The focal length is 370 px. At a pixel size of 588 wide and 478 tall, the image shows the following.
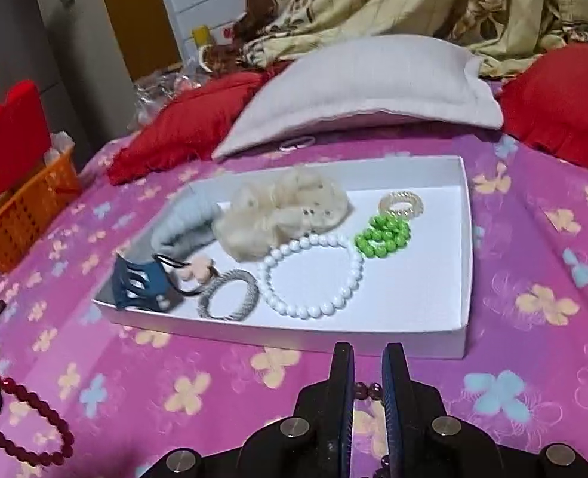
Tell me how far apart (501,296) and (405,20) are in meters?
0.754

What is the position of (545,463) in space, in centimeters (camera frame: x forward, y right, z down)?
(5.0, 4.8, 4.5)

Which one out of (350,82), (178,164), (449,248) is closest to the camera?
(449,248)

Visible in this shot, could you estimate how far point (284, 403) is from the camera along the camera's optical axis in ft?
0.706

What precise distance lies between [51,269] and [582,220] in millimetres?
702

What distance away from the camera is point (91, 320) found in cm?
35.9

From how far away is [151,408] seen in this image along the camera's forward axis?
0.242 metres

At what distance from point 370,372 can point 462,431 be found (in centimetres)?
15.3

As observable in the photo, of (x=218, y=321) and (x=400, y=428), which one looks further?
(x=218, y=321)

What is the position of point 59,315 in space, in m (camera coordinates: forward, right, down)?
(0.392, -0.303, 0.089)

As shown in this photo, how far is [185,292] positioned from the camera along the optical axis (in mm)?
327

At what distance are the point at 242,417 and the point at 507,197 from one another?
292 mm

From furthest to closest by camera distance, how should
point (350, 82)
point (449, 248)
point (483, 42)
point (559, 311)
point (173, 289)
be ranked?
point (483, 42) → point (350, 82) → point (173, 289) → point (449, 248) → point (559, 311)

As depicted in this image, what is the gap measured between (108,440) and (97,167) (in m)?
0.771

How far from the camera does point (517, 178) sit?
30.9 cm

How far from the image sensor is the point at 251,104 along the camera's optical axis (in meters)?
0.567

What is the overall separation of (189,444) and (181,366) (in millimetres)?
70

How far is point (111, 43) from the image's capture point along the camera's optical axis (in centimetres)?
138.5

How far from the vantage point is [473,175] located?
13.61 inches

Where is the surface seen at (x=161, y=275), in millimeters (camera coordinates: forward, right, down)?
(327, -125, 32)

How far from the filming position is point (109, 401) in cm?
26.0

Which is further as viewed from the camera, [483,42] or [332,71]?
[483,42]

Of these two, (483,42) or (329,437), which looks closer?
(329,437)
